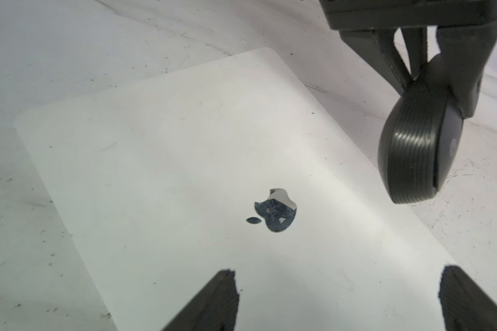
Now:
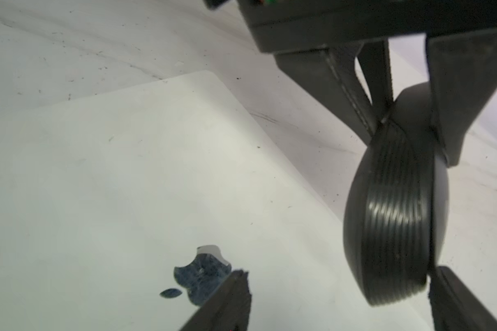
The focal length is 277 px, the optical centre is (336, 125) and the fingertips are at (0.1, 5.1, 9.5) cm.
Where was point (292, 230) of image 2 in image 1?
[343, 182]
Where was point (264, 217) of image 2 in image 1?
[320, 170]
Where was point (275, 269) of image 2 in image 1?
[332, 211]
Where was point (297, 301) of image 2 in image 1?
[349, 237]
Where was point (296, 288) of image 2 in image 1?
[348, 227]
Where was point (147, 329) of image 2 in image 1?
[237, 244]
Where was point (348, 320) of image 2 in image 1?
[391, 257]
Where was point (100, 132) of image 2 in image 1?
[192, 98]
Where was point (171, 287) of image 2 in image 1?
[253, 216]
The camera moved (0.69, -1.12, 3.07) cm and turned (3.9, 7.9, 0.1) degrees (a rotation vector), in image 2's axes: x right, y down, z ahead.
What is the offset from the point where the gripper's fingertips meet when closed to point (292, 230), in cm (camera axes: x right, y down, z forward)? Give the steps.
Match in image 1: (343, 182)
Lens distortion: small, but non-square pixels can throw off triangulation
Estimated depth ≈ 21.8 cm
Right of the camera ≈ -3.5 cm
Down from the camera ≈ 7.7 cm
Offset = (right, down, depth) − fingertips = (-3.5, 7.7, 21.8) − (0.1, 5.1, 9.5) = (-3.6, 2.6, 12.3) cm
Would the fingertips close on that exact spot? no
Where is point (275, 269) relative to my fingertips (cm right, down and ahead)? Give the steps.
Match in image 1: (332, 211)
Lens distortion: small, but non-square pixels can throw off triangulation
Estimated depth ≈ 19.5 cm
Right of the camera ≈ -4.3 cm
Down from the camera ≈ 9.5 cm
Offset = (right, down, depth) − fingertips = (-4.3, 9.5, 19.5) − (0.1, 5.1, 9.5) = (-4.4, 4.4, 10.0) cm
Would the fingertips close on that exact spot? no
